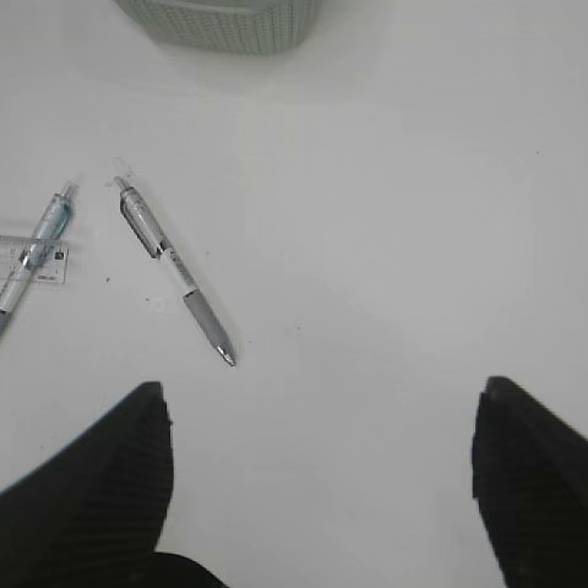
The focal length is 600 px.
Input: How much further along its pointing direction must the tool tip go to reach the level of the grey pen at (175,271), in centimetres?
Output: The grey pen at (175,271) is 26.6 cm ahead.
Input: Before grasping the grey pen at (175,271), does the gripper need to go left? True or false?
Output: true
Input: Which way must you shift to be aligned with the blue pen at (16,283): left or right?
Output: Left!
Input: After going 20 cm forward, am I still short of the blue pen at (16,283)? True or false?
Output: true
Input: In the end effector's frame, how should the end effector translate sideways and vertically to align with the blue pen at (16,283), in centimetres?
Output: The gripper should go 19.4 cm to the left and 9.8 cm down.
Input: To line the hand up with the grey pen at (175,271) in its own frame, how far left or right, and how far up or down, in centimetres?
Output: To center the grey pen at (175,271) on the tool axis, the gripper moves 9.1 cm to the left and 9.2 cm down.
